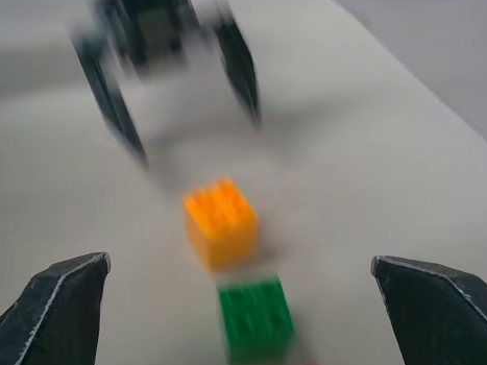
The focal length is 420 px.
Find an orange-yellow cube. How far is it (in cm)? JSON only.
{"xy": [221, 219], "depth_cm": 21.5}
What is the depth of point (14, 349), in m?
0.060
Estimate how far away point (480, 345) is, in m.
0.066
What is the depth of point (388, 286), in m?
0.098
